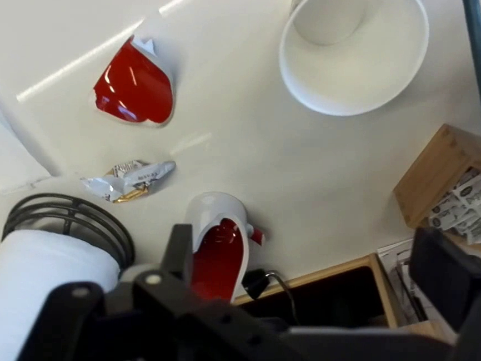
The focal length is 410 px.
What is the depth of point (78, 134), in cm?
43.4
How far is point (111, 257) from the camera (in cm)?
48.6
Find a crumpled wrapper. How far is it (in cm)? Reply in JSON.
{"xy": [130, 179], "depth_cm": 41.3}
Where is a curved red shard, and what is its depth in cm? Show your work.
Location: (135, 87)
Edge pixels: (123, 120), (156, 52)
Size in pixels = sqrt((156 - 123)^2 + (120 - 52)^2) = 76 px
Real size: about 7.0 cm
Distance from the camera = focal length * real size / size in pixels = 410 * 7.0 / 76 = 37.8 cm
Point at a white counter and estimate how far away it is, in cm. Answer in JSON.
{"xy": [304, 158], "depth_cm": 43.2}
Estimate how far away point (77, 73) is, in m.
0.391
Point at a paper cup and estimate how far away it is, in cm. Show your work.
Location: (360, 90)
Edge pixels: (279, 56), (424, 56)
Size in pixels = 424 - 279 = 145 px
Real size: about 12.1 cm
Distance from the camera = focal length * real size / size in pixels = 410 * 12.1 / 145 = 34.2 cm
